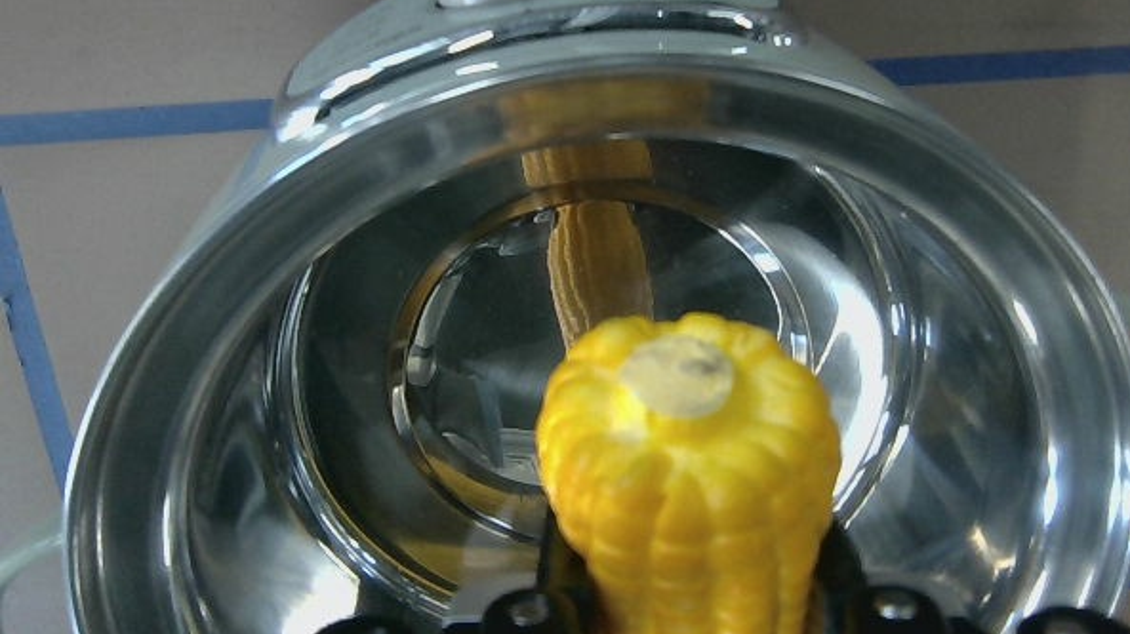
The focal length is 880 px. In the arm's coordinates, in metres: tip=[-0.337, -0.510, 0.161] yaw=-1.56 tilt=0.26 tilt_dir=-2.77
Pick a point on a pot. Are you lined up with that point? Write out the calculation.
Pot: at (557, 138)
Spot straight below the gripper: (631, 323)
Offset right in the picture: about -0.019 m
Offset up in the picture: about 0.066 m
Picture right, in the arm's axes = (cos(yaw), sin(yaw)) = (cos(-1.56), sin(-1.56)) = (0.011, -1.000)
Picture up, in the arm's axes = (-sin(yaw), cos(yaw)) = (1.000, 0.011)
Move = offset right * picture right + offset up * picture up = -0.019 * (0.011, -1.000) + 0.066 * (1.000, 0.011) = (0.066, 0.020) m
Goal = tip + move = (-0.337, -0.510) + (0.066, 0.020) = (-0.271, -0.490) m
Distance to move = sqrt(0.066^2 + 0.020^2) = 0.069 m
Lined up (within 0.02 m)? 0.069 >= 0.02, so no
